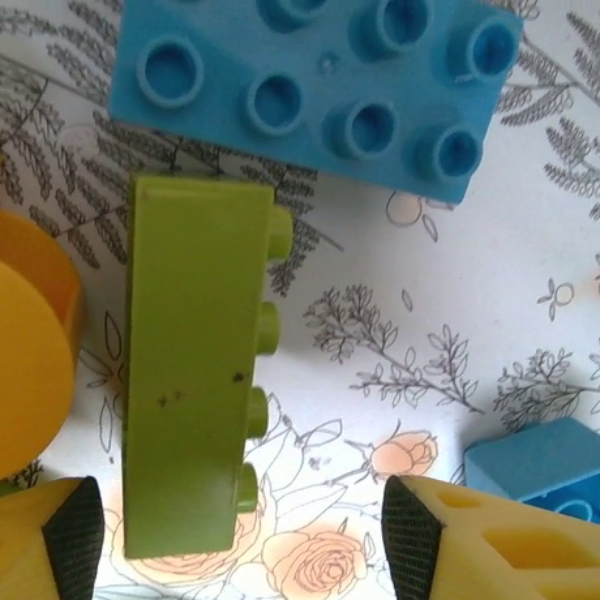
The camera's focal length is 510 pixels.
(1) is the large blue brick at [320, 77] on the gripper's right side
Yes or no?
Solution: yes
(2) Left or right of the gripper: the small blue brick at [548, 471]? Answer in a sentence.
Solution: To grasp the small blue brick at [548, 471], the jaws have to slide right.
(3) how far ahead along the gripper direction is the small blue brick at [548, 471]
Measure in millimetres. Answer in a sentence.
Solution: In the gripper's forward direction, the gap from the tips to the small blue brick at [548, 471] measures 21 mm.
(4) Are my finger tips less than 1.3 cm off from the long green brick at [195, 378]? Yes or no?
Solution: no
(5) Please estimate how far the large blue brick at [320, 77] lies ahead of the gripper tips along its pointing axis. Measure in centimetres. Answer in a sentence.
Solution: Moving straight along its axis, the tool tip reaches the level of the large blue brick at [320, 77] after 1.8 cm.
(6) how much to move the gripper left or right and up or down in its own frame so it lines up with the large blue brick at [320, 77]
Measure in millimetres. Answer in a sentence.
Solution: The alignment correction needed for the large blue brick at [320, 77] in the end effector's frame is 12 mm right and 71 mm up.
